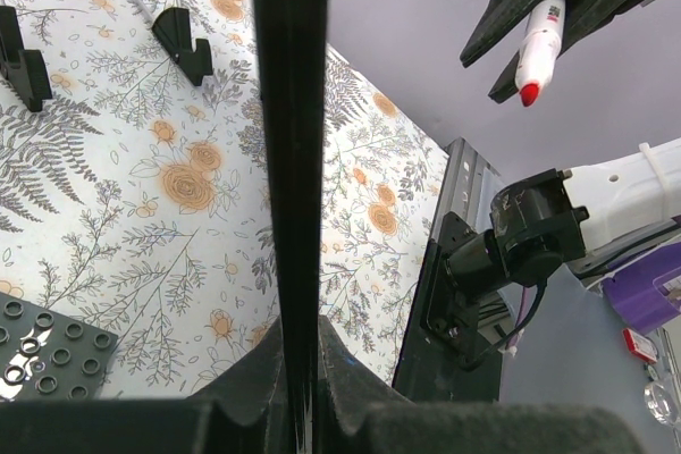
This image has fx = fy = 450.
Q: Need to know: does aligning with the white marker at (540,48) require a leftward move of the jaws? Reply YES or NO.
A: NO
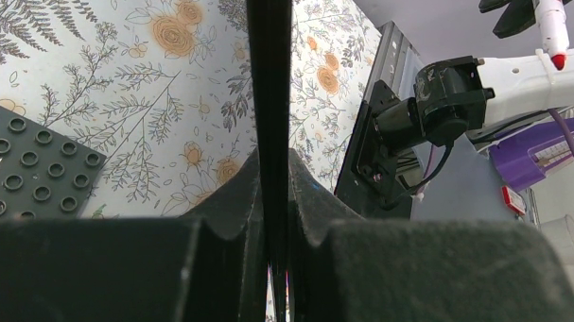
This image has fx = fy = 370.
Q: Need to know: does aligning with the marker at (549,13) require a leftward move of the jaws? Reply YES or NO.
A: NO
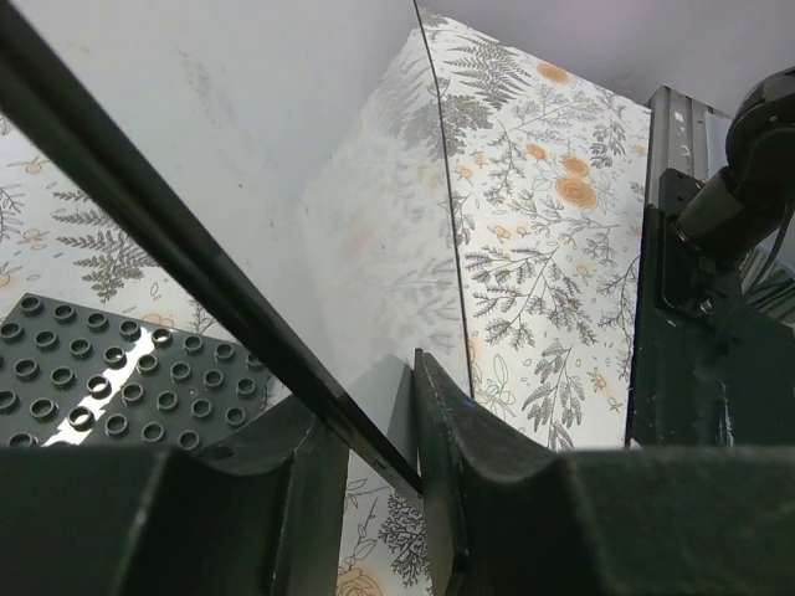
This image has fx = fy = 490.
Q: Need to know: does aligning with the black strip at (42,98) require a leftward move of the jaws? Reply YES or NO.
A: YES
